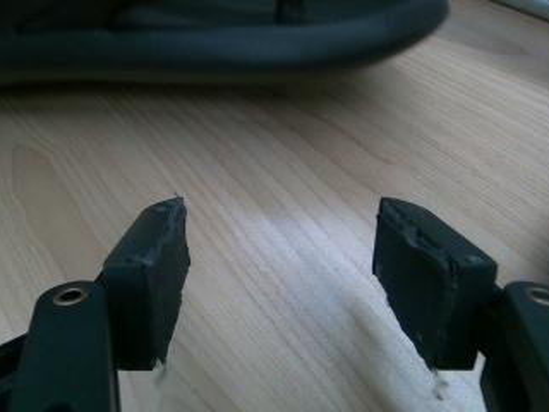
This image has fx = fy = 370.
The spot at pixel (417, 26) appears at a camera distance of 14.9 centimetres.
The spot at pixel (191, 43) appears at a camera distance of 15.3 centimetres.
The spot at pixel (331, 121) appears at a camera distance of 18.1 centimetres.
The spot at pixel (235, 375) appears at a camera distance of 12.9 centimetres.
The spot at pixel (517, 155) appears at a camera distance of 16.2 centimetres.
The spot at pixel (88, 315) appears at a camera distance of 6.1 centimetres.
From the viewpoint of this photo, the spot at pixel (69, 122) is 20.0 centimetres away.
